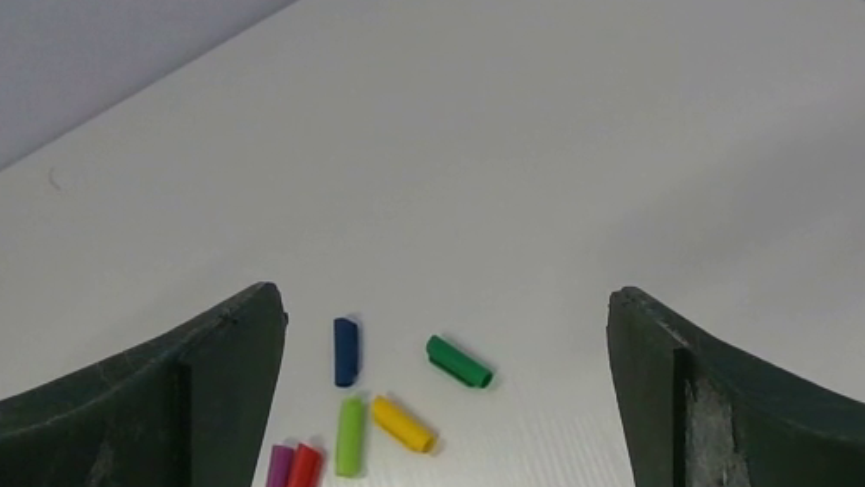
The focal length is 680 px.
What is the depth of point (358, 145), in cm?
49.9
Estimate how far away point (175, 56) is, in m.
0.63
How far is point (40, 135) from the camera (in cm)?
65.1
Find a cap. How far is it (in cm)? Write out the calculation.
Position in the image: (358, 413)
Opposite edges: (347, 477), (352, 396)
Apparent span = sqrt((352 - 347)**2 + (477 - 396)**2) = 81 px
True span ~ 4.3 cm
Depth = focal length * true span / apparent span = 680 * 4.3 / 81 = 36.1 cm
